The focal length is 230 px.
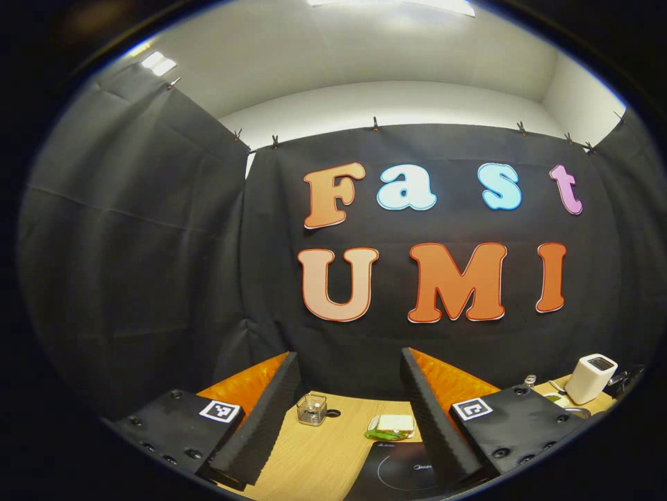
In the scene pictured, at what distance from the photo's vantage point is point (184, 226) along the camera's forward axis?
0.583m

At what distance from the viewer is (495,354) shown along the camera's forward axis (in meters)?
0.480

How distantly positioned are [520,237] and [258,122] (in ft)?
6.643

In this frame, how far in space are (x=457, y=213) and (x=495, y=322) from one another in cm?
39.5

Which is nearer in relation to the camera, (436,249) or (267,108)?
(436,249)

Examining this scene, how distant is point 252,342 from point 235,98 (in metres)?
2.306

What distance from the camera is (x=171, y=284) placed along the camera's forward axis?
51.9cm

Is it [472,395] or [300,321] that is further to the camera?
[300,321]

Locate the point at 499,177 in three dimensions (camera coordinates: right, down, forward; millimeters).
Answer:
(541, -277, 529)

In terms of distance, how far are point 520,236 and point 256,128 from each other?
1975 millimetres

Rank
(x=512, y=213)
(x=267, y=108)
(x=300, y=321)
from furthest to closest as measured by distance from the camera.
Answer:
(x=267, y=108) > (x=300, y=321) > (x=512, y=213)

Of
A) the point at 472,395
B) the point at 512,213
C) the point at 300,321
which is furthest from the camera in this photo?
the point at 300,321

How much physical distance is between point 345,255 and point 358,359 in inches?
15.26

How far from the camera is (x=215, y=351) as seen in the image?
0.609 m

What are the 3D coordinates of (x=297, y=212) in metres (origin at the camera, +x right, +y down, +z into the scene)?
(-0.132, -0.155, 0.775)

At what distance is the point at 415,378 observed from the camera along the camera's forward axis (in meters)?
0.096

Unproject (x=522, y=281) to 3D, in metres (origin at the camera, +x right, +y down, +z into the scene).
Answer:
(0.569, 0.105, 0.474)

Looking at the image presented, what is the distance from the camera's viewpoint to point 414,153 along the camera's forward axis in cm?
65.8

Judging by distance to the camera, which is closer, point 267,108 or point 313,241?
point 313,241

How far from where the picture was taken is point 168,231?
52.4 cm

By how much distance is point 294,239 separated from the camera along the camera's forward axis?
0.763 m

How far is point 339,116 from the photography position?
1.321 metres

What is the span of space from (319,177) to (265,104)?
1.587m
